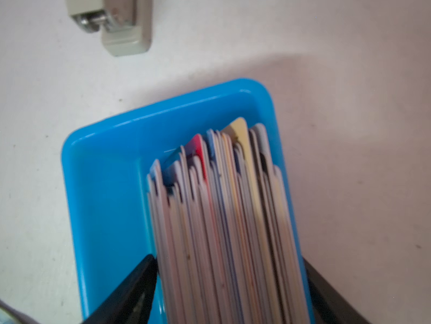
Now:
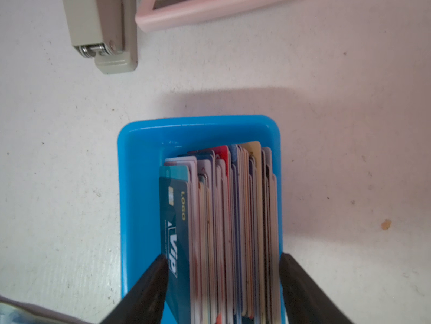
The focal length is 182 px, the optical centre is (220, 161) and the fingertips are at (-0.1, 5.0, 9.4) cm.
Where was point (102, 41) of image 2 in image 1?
[103, 7]
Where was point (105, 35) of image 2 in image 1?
[109, 2]
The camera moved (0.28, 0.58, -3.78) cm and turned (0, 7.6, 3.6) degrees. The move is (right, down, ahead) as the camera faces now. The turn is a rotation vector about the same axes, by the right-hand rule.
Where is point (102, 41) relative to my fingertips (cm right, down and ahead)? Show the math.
In image 1: (103, 7)
Lens distortion: small
Corrected for the turn = (103, 7) rotated by (0, -7.6, -3.6) degrees = (54, 0)
Shift in x = 54 - 102 = -48 px
Pixels from centre = 54 - 220 = -166 px
Depth = (focal length × move right - pixels from centre × move ahead) / shift = (182 × 0.28 - (-166) × (-3.78)) / (-48) = (50.96 - 627.48) / (-48) = -576.52 / (-48) = 12.0 cm
Right of the camera ≈ -7.8 cm
Down from the camera ≈ -7.4 cm
From the fingertips = (right, down, depth) - fingertips = (-7.8, -7.4, 12.0) - (-0.1, 5.0, 9.4) = (-7.7, -12.4, 2.6) cm
Between the fingers? no
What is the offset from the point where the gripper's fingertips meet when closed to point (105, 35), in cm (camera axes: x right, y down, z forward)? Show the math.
In image 1: (109, 2)
Lens distortion: small
Corrected for the turn = (109, 2) rotated by (0, -7.6, -3.6) degrees = (61, -5)
Shift in x = 61 - 105 = -44 px
Pixels from centre = 61 - 220 = -159 px
Depth = (focal length × move right - pixels from centre × move ahead) / shift = (182 × 0.28 - (-159) × (-3.78)) / (-44) = (50.96 - 601.02) / (-44) = -550.06 / (-44) = 12.5 cm
Right of the camera ≈ -7.9 cm
Down from the camera ≈ -8.1 cm
From the fingertips = (right, down, depth) - fingertips = (-7.9, -8.1, 12.5) - (-0.1, 5.0, 9.4) = (-7.8, -13.1, 3.1) cm
Between the fingers? no
